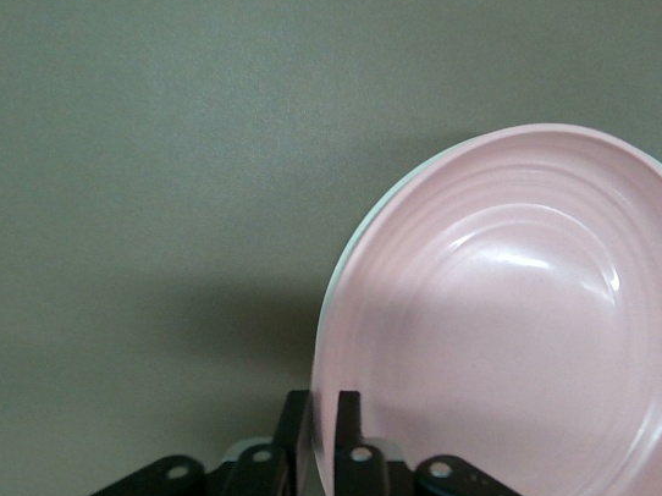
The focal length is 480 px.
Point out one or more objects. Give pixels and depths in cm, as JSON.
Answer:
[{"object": "plate", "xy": [520, 334], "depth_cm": 21.6}]

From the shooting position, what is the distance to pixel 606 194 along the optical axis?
203 millimetres

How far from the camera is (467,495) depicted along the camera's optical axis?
0.327ft

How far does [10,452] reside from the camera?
21.4cm

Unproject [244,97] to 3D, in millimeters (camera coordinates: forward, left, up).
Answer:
(208, 38, 66)

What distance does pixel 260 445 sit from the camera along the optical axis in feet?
0.404

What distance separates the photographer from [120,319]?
0.213m

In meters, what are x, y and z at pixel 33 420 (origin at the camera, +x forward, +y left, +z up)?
(0.214, 0.130, -0.076)

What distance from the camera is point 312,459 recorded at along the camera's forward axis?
0.715ft

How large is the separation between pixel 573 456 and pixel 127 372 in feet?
0.691

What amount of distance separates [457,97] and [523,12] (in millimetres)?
50

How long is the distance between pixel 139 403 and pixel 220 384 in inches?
1.43

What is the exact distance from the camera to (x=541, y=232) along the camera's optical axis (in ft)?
0.688

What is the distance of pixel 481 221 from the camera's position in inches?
8.11

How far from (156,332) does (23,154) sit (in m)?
0.094
